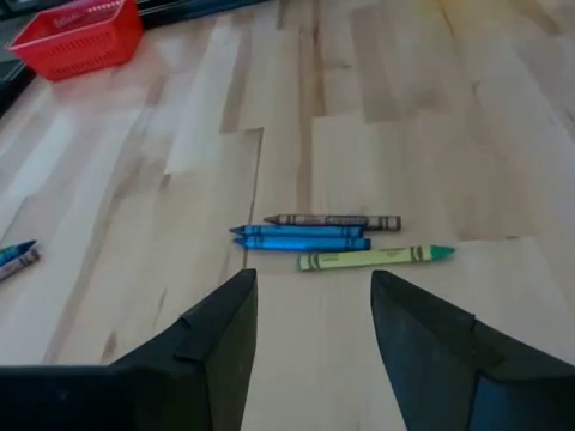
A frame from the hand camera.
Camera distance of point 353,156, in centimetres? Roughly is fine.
The camera is 30cm from point 353,156.

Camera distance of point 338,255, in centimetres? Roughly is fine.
The camera is 24cm from point 338,255.

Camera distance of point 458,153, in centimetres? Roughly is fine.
The camera is 28cm from point 458,153.

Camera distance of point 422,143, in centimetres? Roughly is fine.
The camera is 29cm from point 422,143.

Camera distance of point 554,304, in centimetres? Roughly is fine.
The camera is 20cm from point 554,304.

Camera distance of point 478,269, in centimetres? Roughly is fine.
The camera is 22cm from point 478,269.

